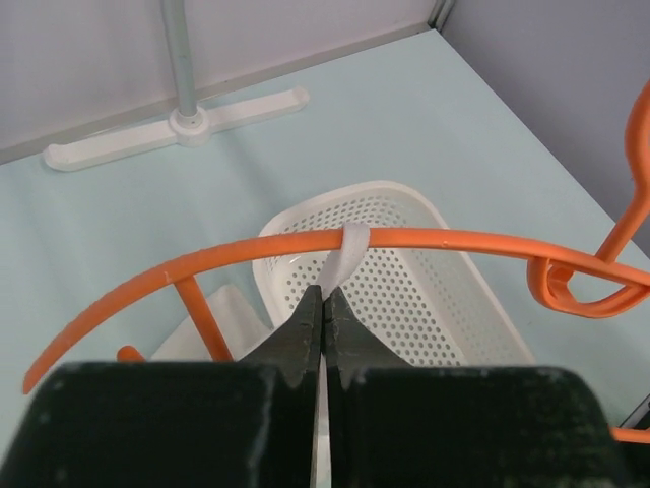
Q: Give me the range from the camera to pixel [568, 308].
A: I'd estimate 6.4 in.
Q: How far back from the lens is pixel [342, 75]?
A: Roughly 27.0 in from the viewpoint.
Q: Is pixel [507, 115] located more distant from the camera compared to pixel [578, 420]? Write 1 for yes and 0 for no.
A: 1
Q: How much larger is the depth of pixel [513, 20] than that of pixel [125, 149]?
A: Roughly 6.6 in.
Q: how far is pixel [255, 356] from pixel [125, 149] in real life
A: About 21.3 in, straight-line.
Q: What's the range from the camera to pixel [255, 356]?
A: Depth: 3.3 in.
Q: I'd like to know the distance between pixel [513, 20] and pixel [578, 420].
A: My estimate is 33.4 in.
